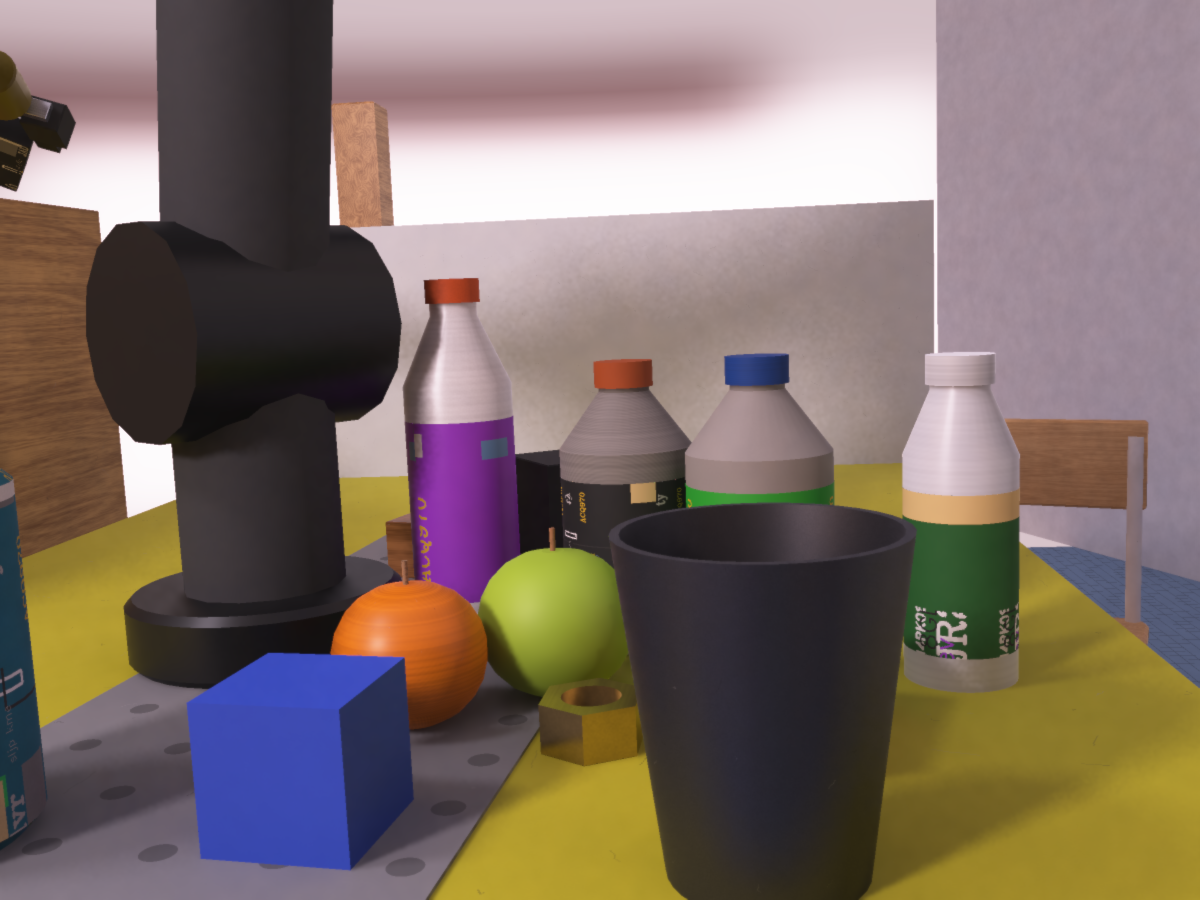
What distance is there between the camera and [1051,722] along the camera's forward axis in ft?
1.555

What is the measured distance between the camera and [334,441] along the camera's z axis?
60.9cm

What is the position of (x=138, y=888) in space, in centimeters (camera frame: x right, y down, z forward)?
(-14.4, 13.7, 36.5)

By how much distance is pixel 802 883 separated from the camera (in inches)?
13.01

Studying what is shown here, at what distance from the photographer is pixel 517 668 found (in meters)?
0.500

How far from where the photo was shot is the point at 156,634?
557 mm

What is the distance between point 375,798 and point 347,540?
20.82 inches

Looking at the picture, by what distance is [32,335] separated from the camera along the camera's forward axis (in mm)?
1116

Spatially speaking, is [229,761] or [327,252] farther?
[327,252]

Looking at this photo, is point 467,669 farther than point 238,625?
No

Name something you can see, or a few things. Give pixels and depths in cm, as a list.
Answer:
- bottle (459, 447): 62.4 cm
- nut (590, 725): 44.8 cm

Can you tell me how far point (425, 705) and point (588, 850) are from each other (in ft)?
0.376

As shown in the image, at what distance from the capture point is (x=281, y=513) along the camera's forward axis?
57.5 centimetres

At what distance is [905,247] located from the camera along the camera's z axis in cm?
114.9

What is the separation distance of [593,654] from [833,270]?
2.457 ft

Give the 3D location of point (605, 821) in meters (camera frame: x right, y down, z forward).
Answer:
(0.002, 0.127, 0.401)

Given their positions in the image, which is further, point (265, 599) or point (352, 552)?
point (352, 552)

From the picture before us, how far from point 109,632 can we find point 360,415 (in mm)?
197
